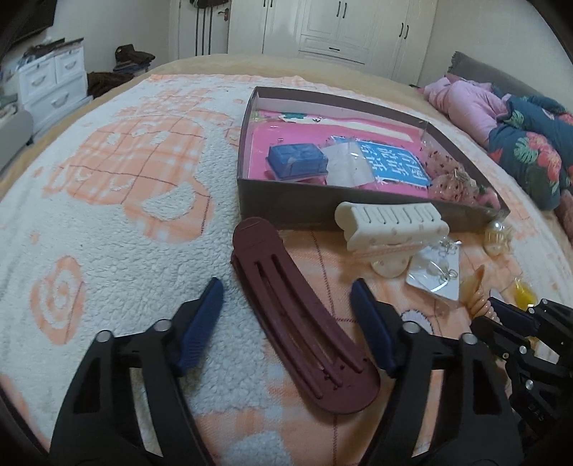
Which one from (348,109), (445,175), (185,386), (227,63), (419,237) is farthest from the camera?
(227,63)

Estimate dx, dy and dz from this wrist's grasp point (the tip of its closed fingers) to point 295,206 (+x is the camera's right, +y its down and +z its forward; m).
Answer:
(0.006, -0.048, 0.001)

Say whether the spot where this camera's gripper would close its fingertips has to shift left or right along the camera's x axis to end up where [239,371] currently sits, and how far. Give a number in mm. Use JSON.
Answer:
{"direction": "left", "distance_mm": 20}

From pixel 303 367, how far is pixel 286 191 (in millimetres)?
90

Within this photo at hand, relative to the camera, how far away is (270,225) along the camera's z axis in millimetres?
113

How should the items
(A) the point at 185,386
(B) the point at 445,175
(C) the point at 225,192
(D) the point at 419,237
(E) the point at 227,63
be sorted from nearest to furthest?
(A) the point at 185,386, (D) the point at 419,237, (C) the point at 225,192, (B) the point at 445,175, (E) the point at 227,63

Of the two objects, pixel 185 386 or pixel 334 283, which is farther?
pixel 334 283

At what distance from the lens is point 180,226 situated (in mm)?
133

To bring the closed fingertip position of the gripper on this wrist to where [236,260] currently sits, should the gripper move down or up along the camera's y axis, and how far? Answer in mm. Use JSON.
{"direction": "up", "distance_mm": 18}

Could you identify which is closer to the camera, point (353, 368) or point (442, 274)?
point (353, 368)

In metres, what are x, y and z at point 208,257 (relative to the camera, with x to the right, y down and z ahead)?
(-0.044, 0.016, 0.121)

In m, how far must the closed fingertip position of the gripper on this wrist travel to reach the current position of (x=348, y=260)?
0.042

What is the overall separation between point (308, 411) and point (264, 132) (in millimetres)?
255

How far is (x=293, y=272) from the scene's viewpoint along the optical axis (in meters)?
0.104

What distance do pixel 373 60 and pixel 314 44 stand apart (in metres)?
0.726

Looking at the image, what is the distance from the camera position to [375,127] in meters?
0.302

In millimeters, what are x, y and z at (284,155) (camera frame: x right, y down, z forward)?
(-1, -56, 162)

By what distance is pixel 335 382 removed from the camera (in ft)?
0.237

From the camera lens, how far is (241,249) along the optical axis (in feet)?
0.351

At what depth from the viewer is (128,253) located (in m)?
0.111

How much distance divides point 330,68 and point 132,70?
5.701ft

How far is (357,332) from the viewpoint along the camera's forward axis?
10.0cm

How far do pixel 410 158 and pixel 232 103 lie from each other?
27.5 centimetres

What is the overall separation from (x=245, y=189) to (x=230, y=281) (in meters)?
0.051

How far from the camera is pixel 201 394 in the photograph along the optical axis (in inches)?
2.77

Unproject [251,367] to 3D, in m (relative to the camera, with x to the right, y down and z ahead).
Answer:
(-0.015, 0.062, 0.083)

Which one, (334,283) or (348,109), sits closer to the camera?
(334,283)
